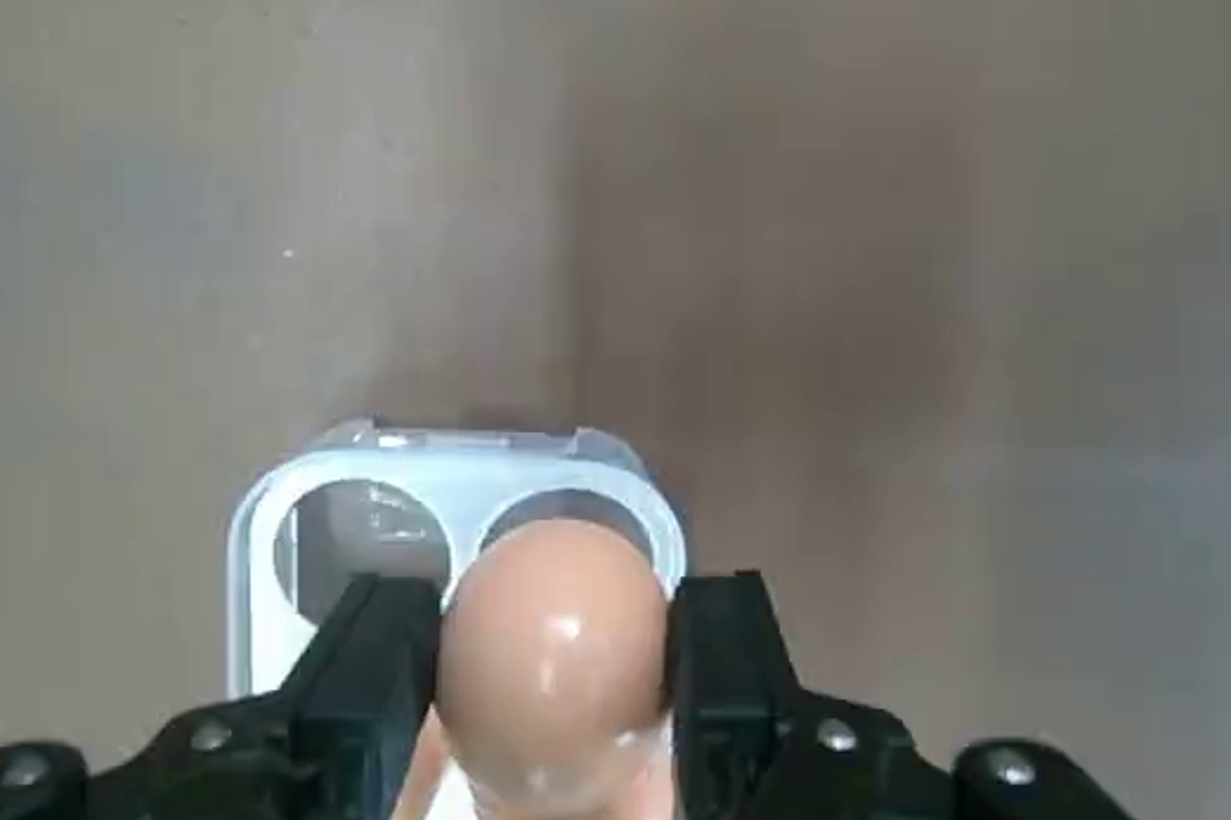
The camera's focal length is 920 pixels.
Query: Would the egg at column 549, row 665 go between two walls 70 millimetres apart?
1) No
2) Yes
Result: 2)
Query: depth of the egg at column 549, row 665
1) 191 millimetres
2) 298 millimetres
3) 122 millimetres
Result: 3)
